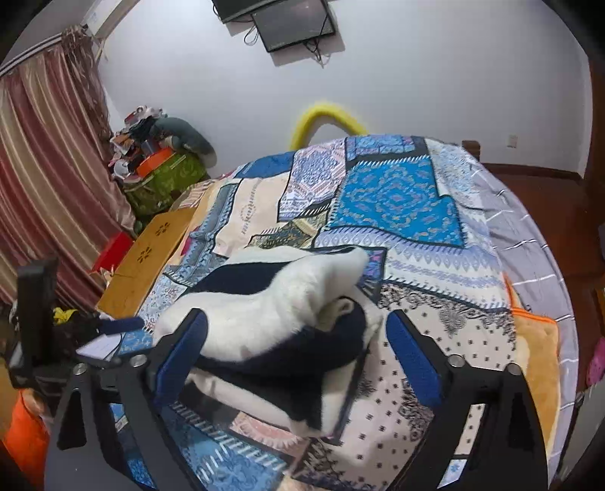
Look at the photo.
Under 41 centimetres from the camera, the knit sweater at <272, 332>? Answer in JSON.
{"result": true}
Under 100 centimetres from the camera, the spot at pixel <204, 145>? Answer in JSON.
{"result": false}
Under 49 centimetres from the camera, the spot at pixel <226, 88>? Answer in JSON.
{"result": false}
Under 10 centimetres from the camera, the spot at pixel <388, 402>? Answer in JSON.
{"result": false}
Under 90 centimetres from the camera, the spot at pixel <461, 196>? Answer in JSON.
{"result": true}
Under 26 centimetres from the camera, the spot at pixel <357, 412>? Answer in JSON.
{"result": true}
